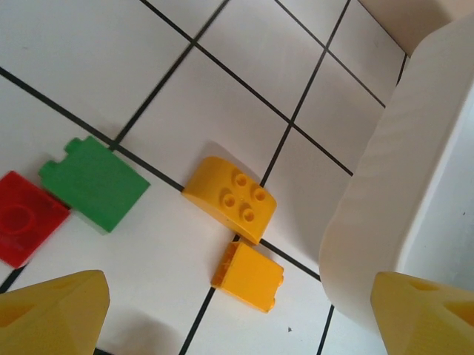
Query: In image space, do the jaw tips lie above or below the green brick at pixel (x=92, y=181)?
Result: below
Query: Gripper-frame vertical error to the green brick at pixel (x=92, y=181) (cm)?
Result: up 0.9 centimeters
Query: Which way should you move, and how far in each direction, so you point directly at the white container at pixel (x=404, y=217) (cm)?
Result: right 7.2 centimeters, then up 0.0 centimeters
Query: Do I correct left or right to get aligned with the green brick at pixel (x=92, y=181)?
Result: left
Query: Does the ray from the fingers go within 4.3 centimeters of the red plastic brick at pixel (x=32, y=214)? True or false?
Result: false
